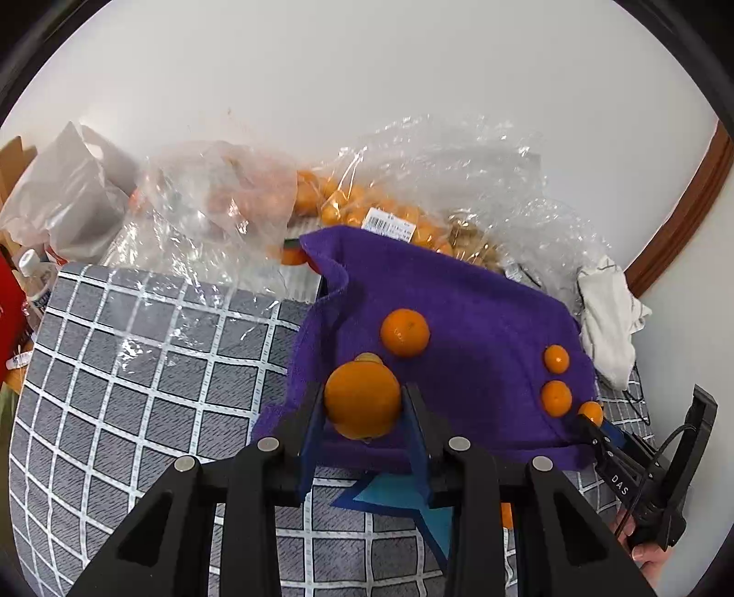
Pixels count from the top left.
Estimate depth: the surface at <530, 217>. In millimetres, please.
331 mm.
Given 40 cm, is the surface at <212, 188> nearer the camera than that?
Yes
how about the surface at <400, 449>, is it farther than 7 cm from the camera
Yes
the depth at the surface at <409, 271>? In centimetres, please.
Close to 28.8 cm.
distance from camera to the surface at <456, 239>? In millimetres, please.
About 343 mm.
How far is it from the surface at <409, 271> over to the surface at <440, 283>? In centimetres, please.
Somewhere around 3.8 cm.
